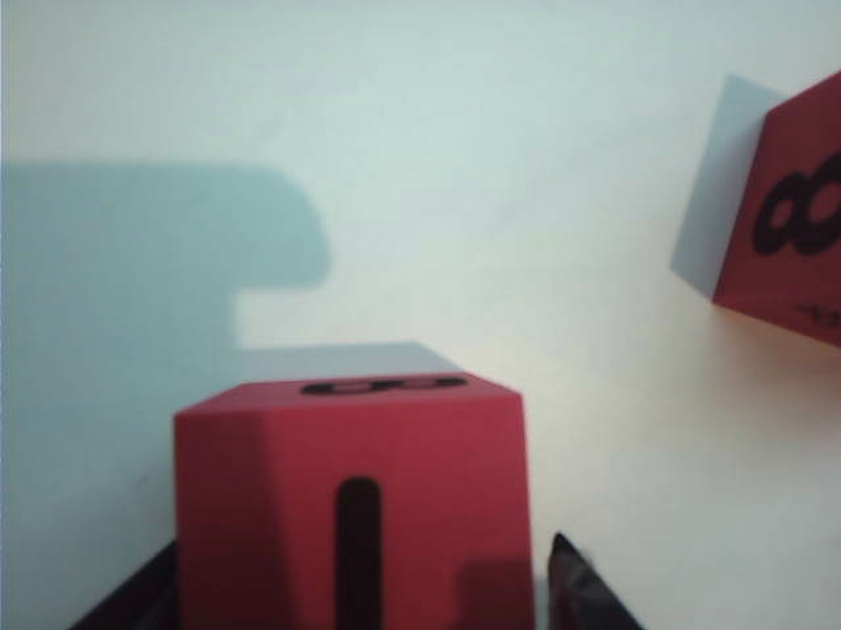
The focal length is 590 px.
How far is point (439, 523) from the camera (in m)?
0.085
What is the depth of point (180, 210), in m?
0.133
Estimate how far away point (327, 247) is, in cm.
13.6
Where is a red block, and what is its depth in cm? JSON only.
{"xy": [352, 512], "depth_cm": 8.3}
